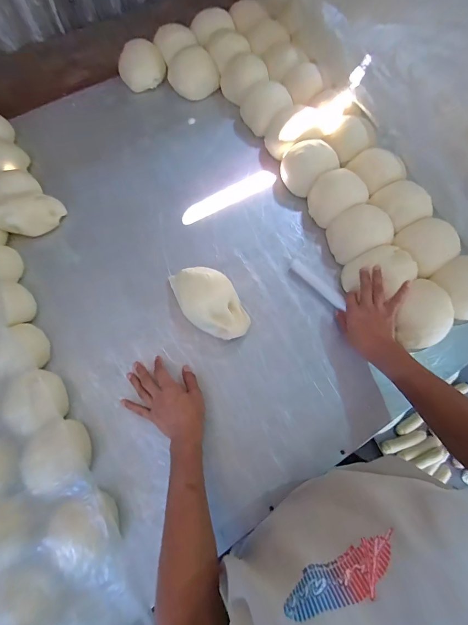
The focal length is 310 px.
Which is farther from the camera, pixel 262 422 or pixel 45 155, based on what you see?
pixel 45 155

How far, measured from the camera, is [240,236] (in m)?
0.646

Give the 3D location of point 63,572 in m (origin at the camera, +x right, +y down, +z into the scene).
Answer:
(-0.220, 0.337, 0.396)

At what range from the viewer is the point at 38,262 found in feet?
2.028

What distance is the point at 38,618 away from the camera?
0.376 metres

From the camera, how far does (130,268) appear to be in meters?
0.623

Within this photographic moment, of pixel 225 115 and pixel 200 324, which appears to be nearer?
pixel 200 324

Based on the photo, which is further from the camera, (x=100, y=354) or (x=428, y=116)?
(x=428, y=116)

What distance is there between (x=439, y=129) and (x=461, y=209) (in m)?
0.180

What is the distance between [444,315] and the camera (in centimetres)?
53.5

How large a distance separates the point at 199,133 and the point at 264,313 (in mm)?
482

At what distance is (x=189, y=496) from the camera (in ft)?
1.286

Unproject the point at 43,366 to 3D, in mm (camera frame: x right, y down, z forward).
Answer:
(-323, 92, 528)

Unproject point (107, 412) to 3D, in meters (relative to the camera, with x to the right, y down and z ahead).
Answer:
(-0.213, 0.170, 0.520)

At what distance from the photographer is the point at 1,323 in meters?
0.488

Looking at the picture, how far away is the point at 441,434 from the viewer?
0.408m

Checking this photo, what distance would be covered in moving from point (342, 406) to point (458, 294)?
0.984ft

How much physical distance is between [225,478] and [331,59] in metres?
0.931

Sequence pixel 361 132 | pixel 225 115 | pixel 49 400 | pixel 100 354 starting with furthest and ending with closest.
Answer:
pixel 225 115 > pixel 361 132 > pixel 100 354 > pixel 49 400

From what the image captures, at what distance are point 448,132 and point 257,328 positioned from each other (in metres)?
0.574

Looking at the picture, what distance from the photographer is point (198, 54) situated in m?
0.783

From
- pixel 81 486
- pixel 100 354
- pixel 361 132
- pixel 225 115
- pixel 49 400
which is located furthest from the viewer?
pixel 225 115

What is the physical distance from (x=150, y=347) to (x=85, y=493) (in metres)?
0.240
